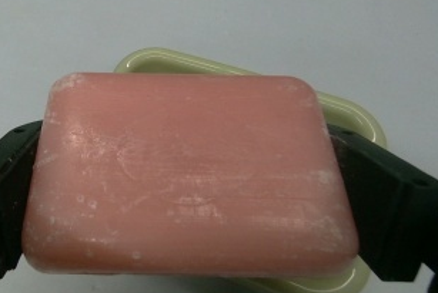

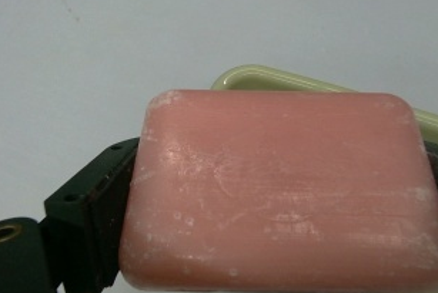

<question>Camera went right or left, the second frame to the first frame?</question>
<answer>Right</answer>
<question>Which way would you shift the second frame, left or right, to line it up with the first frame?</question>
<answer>Left</answer>
